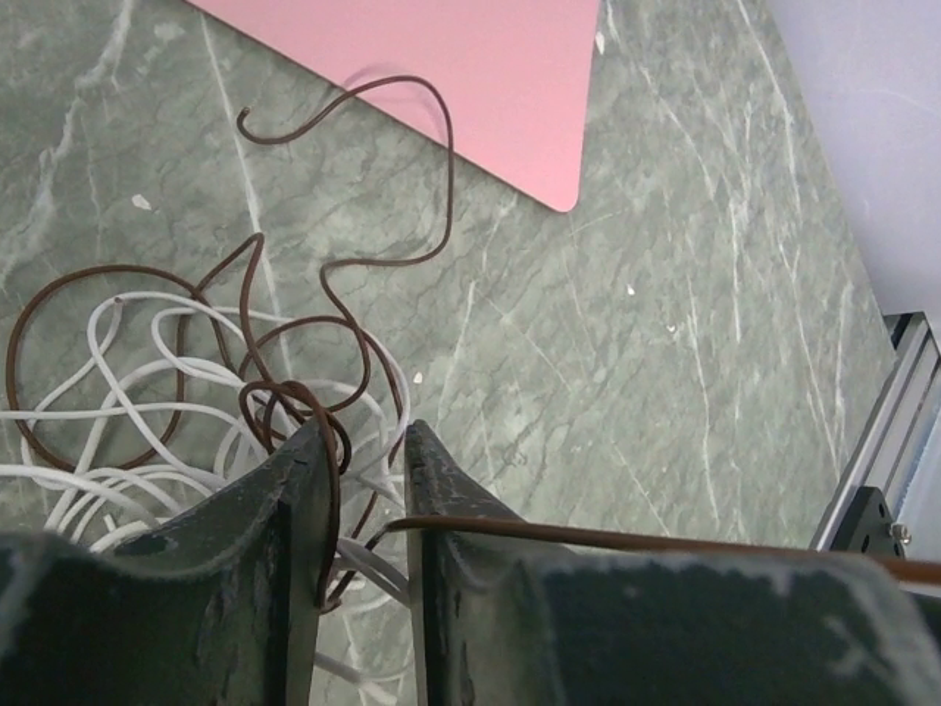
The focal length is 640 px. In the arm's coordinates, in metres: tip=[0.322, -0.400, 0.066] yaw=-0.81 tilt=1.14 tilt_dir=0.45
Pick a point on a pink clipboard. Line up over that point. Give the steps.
Pink clipboard: at (497, 50)
Spot straight below the gripper: (270, 437)
Gap right in the image ≈ 0.090 m
Gap up in the image ≈ 0.163 m
Image right, in the arm's axes = (cos(yaw), sin(yaw)) = (cos(-0.81), sin(-0.81)) = (0.689, -0.724)
Image up, in the arm's axes = (-sin(yaw), cos(yaw)) = (0.724, 0.689)
Move = gap right × image right + gap up × image up = 0.090 × (0.689, -0.724) + 0.163 × (0.724, 0.689) = (0.180, 0.047) m
Target = tip + move = (0.322, -0.400) + (0.180, 0.047) = (0.502, -0.353) m
Distance to move = √(0.180² + 0.047²) = 0.186 m
Lined up before moving (within 0.02 m)? 0.186 ≥ 0.02, so no
